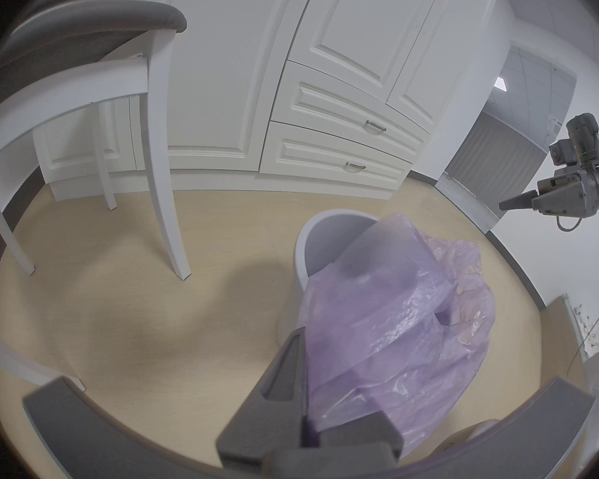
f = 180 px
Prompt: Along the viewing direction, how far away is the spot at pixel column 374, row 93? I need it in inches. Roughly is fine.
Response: 19 inches

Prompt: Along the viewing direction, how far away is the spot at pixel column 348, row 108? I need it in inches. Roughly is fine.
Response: 20 inches

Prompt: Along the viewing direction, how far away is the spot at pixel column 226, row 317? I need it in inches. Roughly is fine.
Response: 13 inches

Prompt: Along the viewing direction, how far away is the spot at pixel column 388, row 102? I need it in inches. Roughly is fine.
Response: 21 inches

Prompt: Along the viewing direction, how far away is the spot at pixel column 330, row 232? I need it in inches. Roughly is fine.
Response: 10 inches

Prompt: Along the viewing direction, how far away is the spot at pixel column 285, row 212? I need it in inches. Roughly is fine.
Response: 25 inches

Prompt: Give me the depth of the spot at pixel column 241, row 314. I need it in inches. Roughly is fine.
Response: 13 inches

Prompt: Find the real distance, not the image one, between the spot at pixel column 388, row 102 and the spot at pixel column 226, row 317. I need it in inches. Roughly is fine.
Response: 33 inches

